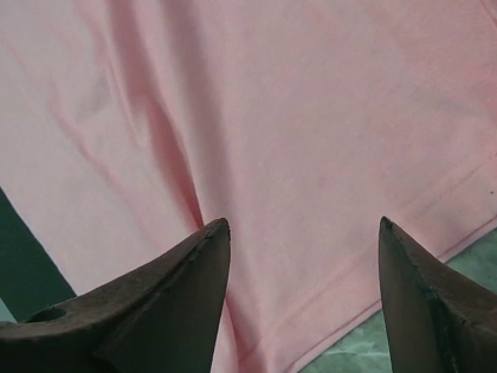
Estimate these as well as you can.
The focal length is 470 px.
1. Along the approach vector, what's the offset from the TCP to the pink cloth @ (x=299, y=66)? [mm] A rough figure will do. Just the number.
84
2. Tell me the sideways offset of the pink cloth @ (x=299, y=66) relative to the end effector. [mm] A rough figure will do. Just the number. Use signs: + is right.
-3
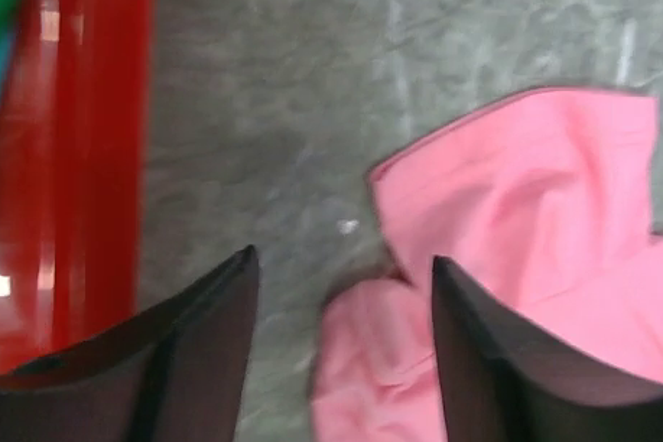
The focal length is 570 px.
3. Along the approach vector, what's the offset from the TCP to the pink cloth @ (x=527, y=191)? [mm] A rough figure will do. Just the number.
96
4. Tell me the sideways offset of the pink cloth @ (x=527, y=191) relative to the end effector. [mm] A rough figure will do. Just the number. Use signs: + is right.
+82
